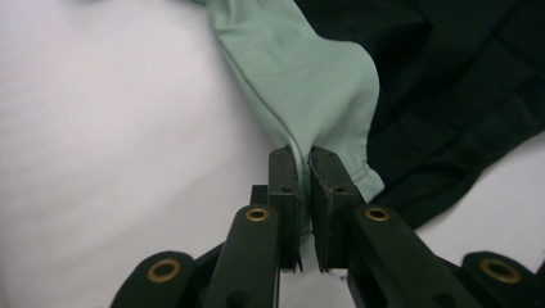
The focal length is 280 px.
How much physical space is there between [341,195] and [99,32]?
0.224 m

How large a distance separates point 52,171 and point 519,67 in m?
0.324

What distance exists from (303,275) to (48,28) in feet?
0.818

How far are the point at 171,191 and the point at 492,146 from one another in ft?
0.641

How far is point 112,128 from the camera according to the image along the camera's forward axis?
165 mm

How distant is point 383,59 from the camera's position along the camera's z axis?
0.203 meters

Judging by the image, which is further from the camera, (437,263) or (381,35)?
(381,35)

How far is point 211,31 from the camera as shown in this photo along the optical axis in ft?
0.704

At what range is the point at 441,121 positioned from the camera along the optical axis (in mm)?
183

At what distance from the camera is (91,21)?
0.703ft

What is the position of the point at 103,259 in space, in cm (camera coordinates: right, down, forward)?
(-7.9, 4.9, 12.8)

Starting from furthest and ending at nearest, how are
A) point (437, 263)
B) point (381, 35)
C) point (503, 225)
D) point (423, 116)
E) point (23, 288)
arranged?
1. point (381, 35)
2. point (423, 116)
3. point (503, 225)
4. point (23, 288)
5. point (437, 263)

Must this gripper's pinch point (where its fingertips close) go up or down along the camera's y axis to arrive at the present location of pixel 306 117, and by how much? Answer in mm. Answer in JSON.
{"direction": "up", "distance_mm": 26}

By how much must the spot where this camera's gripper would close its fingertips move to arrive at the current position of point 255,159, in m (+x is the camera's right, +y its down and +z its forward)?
(-0.020, -0.004, 0.046)

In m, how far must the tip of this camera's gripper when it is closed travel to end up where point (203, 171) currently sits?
0.063

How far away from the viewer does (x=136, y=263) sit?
0.421ft

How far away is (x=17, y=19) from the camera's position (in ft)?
0.690

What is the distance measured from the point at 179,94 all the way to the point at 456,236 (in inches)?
7.07

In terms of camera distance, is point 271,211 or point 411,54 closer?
point 271,211

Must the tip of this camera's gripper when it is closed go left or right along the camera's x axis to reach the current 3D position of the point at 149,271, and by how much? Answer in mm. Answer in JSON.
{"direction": "left", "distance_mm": 35}

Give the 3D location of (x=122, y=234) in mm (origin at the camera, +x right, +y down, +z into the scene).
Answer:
(-73, 39, 135)

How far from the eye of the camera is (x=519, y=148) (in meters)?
0.175

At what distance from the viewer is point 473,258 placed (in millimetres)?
60

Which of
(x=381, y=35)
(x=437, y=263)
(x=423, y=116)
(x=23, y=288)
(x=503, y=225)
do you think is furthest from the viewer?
(x=381, y=35)

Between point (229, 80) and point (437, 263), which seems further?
point (229, 80)

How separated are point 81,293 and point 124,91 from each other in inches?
4.66

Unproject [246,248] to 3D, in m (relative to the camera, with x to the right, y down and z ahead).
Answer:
(-0.006, 0.021, 0.061)
